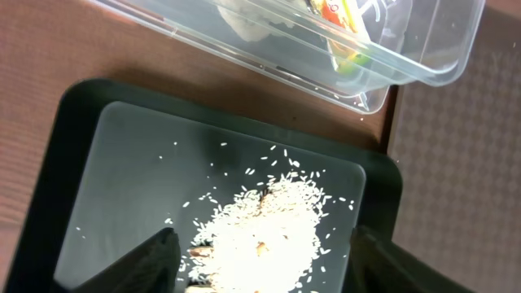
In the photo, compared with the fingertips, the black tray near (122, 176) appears higher.
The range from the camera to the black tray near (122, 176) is 8.6in.
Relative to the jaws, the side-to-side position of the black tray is 4.5in left.
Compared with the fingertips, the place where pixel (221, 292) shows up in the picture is lower.
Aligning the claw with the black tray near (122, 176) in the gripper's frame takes 4.5in left and 1.8in down.
